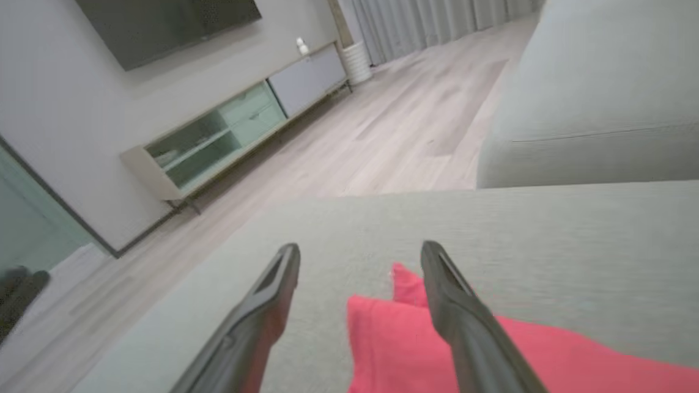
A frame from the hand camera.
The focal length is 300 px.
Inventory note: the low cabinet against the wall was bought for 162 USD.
**Depth reading at the point at 88,264 in meters? Roughly is fine.**
2.1 meters.

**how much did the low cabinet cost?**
162 USD

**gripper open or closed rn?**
Open

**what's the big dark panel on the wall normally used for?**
Watching TV or video

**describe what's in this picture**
Two dark gripper fingers are over a pinkish-red cloth on a grey upholstered surface, in a room with a wood-look floor, a low cabinet, a wall-mounted screen and grey curtains.

